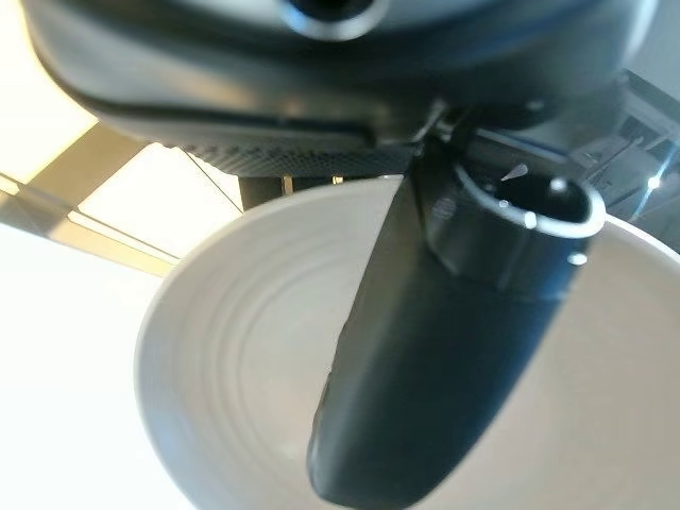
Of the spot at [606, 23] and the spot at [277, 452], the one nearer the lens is the spot at [606, 23].
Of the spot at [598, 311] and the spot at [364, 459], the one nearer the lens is the spot at [364, 459].
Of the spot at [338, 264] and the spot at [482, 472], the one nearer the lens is the spot at [338, 264].
